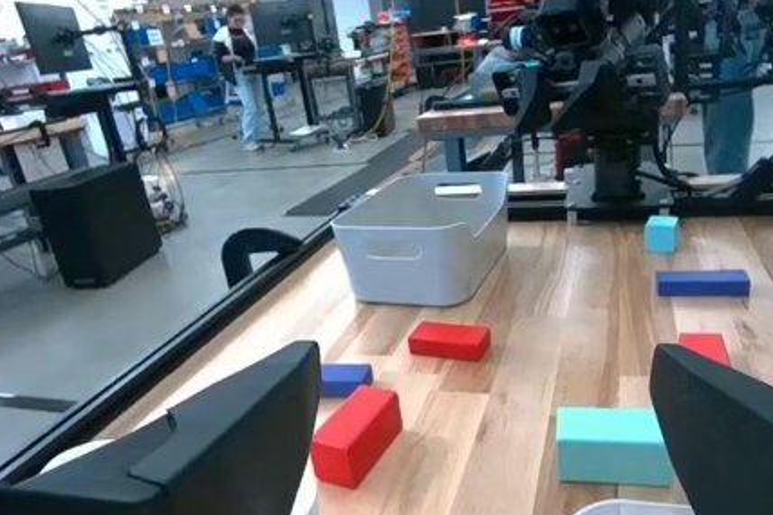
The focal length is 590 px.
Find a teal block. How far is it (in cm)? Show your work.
Location: (611, 445)
Edges: (614, 409), (614, 483)
Size in pixels = 483 - 409 = 74 px
Actual size ≈ 4.0 cm
Depth = focal length × actual size / size in pixels = 590 × 4.0 / 74 = 31.9 cm
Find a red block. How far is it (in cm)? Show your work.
Location: (354, 438)
Edges: (333, 416), (381, 454)
Size in pixels = √((381 - 333)² + (454 - 416)²) = 61 px
Actual size ≈ 3.8 cm
Depth = focal length × actual size / size in pixels = 590 × 3.8 / 61 = 36.8 cm
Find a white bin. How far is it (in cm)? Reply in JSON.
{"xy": [423, 237], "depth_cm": 52.4}
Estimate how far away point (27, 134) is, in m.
3.11
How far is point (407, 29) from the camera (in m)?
4.74
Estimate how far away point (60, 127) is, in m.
3.31
